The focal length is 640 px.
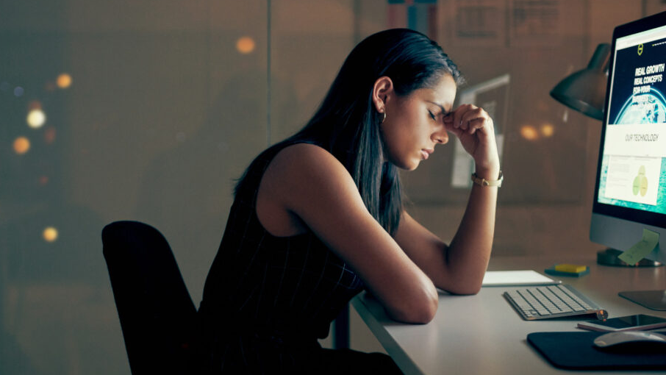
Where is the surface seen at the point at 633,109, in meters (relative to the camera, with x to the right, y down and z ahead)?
(0.61, -0.16, 1.31)

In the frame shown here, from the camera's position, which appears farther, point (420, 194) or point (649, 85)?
point (420, 194)

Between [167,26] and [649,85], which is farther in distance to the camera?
[167,26]

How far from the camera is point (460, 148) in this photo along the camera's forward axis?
2.35 m

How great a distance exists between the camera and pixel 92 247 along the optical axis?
2.29 meters

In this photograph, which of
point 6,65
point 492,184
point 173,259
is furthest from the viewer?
point 6,65

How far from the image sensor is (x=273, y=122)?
2309mm

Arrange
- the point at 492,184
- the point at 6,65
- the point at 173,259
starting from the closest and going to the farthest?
the point at 173,259, the point at 492,184, the point at 6,65

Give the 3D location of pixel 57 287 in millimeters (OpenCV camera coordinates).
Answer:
(-981, 358, 2292)

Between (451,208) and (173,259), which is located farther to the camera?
(451,208)

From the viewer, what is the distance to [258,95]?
2.29 m

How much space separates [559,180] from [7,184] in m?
2.00

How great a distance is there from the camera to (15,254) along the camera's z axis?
89.7 inches

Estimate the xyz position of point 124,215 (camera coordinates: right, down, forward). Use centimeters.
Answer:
(-74, 10, 229)

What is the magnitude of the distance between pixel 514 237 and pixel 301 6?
1.17m

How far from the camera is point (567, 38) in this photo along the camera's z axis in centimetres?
238

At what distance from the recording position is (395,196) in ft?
4.89

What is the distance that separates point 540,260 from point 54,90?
1.71 meters

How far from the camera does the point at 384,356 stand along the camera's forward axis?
1301mm

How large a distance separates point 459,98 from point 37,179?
5.08ft

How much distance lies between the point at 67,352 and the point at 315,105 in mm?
1253

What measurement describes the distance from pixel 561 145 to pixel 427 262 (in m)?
1.27

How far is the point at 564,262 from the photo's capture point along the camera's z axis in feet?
5.65
